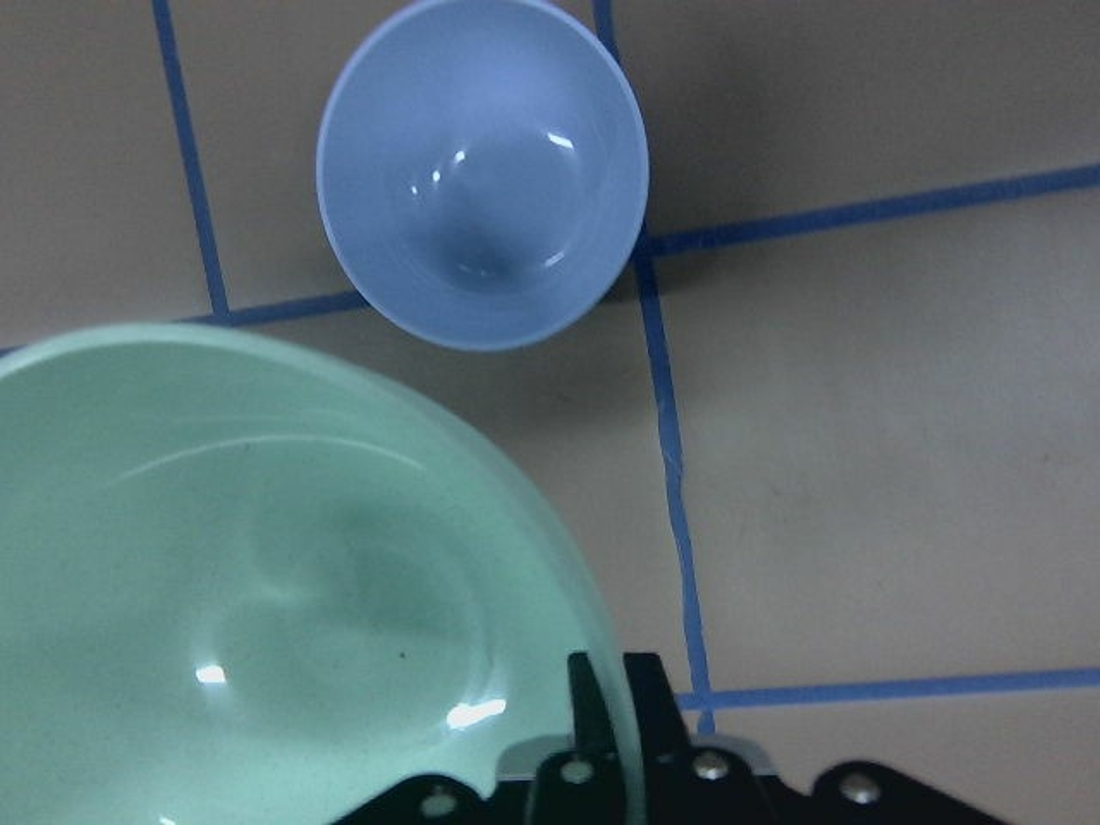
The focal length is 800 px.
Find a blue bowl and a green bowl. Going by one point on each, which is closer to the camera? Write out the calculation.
Blue bowl: at (482, 171), depth ~ 38.2 cm
Green bowl: at (260, 583), depth ~ 19.4 cm
Compare the depths: 19.4 < 38.2
Answer: green bowl
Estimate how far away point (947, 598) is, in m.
0.394
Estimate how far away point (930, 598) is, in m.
0.396
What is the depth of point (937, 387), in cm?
38.0
